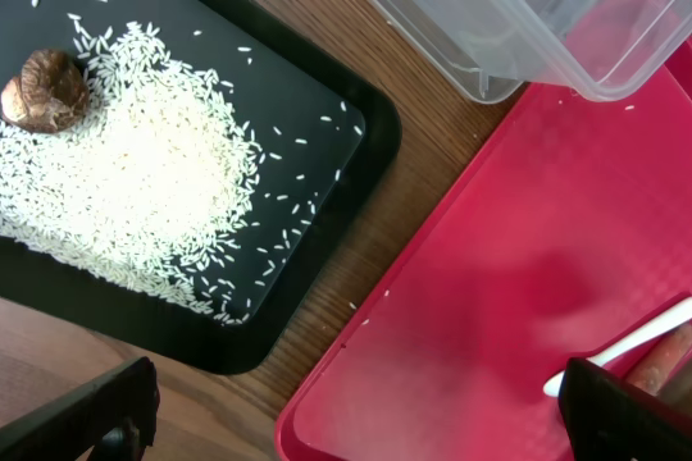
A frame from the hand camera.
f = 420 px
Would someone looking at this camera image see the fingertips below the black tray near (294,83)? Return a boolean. True
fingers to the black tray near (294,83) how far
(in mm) 189 millimetres
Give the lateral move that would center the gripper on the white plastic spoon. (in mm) Right 283 millimetres
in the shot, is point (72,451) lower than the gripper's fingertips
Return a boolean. True
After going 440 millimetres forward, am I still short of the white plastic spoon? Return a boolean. False
